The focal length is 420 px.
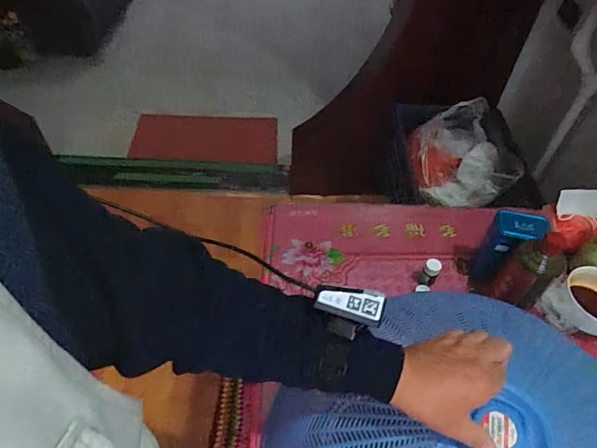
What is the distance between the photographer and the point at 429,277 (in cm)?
75.5

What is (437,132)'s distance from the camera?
135.3 centimetres

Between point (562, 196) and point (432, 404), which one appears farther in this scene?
point (562, 196)

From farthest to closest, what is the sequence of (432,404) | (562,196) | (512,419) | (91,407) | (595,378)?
1. (562,196)
2. (595,378)
3. (512,419)
4. (432,404)
5. (91,407)

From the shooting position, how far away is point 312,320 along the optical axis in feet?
1.30

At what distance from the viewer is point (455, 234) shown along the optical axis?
87.7cm

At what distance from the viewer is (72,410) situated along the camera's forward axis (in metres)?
0.21

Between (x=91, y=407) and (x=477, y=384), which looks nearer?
(x=91, y=407)

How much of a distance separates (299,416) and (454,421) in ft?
0.65

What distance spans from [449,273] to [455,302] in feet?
0.66

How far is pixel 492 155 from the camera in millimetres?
1289

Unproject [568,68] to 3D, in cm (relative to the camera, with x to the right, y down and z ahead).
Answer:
(76.3, -43.1, 118.2)

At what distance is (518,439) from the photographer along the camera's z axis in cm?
43.0

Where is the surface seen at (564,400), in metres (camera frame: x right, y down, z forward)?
(0.320, 0.213, 0.470)

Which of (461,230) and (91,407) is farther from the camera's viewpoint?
(461,230)

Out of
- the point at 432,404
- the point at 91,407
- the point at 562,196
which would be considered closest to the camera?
the point at 91,407

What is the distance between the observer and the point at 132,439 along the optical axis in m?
0.26

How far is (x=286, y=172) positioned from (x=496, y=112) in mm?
1153

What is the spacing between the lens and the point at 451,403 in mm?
387

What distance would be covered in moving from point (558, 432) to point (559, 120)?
1.08 metres

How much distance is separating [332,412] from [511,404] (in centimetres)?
20.8

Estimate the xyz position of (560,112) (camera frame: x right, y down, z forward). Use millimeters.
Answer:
(782, -327, 1239)

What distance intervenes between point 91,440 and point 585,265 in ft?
2.67
